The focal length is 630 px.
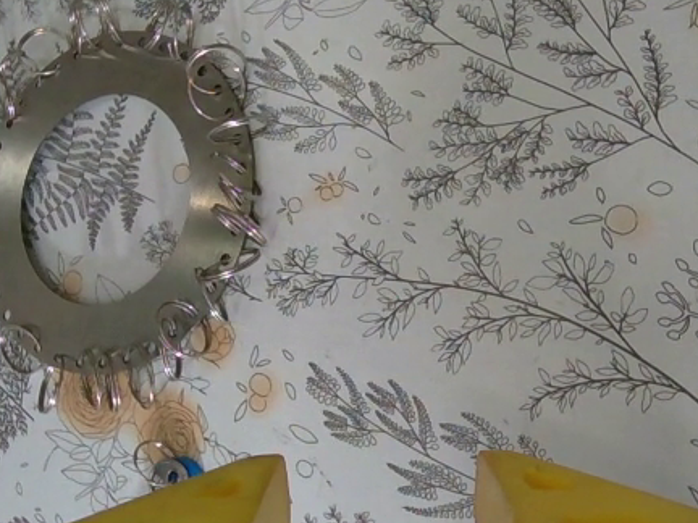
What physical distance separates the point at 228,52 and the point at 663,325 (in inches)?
7.14

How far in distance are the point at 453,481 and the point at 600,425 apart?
4.7cm

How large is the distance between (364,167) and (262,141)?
0.04 meters

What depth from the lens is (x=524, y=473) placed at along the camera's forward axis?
8.1 cm

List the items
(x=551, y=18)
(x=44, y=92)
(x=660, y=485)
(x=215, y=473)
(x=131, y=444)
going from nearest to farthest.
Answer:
(x=215, y=473)
(x=660, y=485)
(x=551, y=18)
(x=131, y=444)
(x=44, y=92)

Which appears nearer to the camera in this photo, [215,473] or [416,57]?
[215,473]

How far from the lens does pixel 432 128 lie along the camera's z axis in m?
0.21

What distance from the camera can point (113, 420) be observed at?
247 millimetres

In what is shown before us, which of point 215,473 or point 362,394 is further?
point 362,394

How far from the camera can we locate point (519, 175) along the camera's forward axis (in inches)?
7.67

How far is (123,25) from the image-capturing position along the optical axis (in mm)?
267

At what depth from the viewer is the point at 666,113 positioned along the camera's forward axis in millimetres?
179

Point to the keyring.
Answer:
(7, 244)

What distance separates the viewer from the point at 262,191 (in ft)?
0.76

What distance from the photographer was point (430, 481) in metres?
0.20

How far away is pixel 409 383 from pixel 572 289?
2.31 inches

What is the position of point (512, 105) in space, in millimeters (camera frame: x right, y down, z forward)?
(52, -50, 198)

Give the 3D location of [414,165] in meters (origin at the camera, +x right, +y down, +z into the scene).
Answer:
(0.022, -0.032, 0.209)
